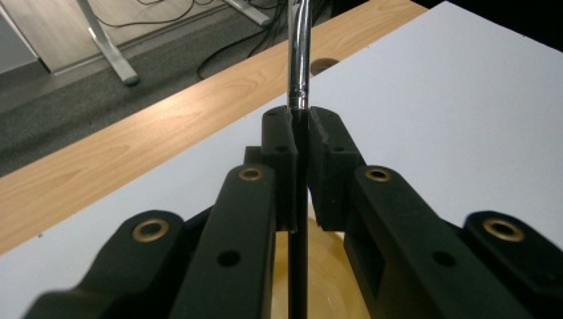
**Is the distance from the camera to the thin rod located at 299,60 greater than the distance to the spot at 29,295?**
no

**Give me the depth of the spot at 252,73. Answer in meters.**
around 0.371 meters

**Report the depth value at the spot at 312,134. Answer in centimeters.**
around 10.5 centimeters

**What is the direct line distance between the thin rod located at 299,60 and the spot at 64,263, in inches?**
around 9.1 inches

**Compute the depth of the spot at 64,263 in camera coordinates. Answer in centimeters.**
around 21.5 centimeters

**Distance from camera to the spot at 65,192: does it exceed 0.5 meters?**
no

